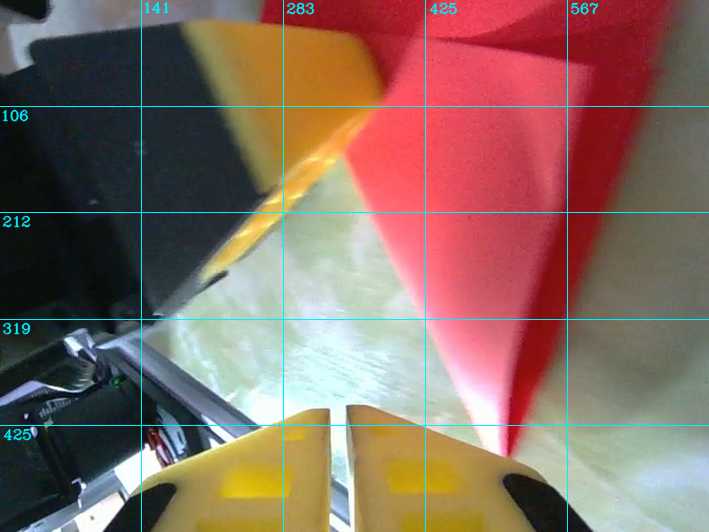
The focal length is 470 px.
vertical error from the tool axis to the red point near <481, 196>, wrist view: 1.5 inches up.
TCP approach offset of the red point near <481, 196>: 1.1 inches.
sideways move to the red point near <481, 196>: 1.2 inches to the right.
